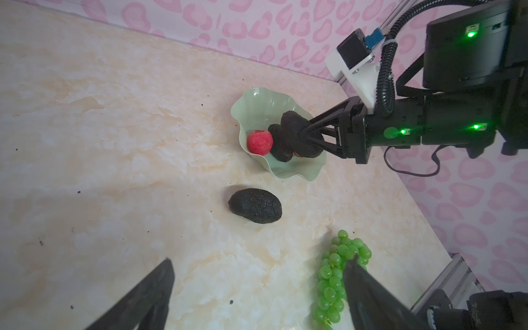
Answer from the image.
Input: To reach the dark avocado at pixel (253,203) in this image, which way should the red fruit at pixel (259,138) go vertically?
Output: down
Input: camera frame: the location of the dark avocado at pixel (253,203) relative to the pale green fruit bowl at pixel (257,110), as left/right, up/down, forward/back distances? Use cm.
Output: left: 0.5cm / down: 17.6cm / back: 14.1cm
